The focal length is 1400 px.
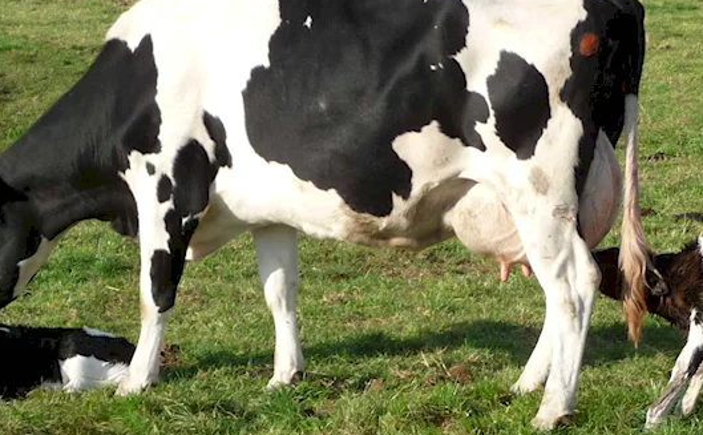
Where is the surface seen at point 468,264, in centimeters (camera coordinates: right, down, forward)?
(92, 36, 1099)

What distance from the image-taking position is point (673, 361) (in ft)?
27.4

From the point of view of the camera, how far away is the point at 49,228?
8591 millimetres

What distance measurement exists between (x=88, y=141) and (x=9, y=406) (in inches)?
62.5

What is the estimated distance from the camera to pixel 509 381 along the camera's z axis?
7.96m

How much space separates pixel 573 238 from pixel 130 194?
105 inches

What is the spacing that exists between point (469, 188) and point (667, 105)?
399 inches

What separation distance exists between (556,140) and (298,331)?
224 centimetres

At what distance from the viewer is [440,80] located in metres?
7.34

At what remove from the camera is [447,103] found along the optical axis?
24.1 feet

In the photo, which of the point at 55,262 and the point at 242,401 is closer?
the point at 242,401

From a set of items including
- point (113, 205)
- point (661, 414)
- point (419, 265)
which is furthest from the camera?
point (419, 265)

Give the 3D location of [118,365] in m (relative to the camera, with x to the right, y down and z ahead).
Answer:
(-1.36, 0.86, 8.32)

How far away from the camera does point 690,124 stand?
15.9 metres

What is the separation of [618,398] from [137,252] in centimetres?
501

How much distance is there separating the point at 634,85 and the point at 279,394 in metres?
2.59

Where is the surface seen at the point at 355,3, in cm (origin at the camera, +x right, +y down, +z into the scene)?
(2, -118, 769)

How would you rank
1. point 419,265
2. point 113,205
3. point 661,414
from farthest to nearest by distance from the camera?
1. point 419,265
2. point 113,205
3. point 661,414

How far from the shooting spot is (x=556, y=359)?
7280 millimetres

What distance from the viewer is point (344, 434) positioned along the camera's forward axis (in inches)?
286

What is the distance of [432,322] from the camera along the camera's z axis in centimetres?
939

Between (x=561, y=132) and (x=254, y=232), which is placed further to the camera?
(x=254, y=232)

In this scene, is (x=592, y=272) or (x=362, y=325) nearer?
(x=592, y=272)
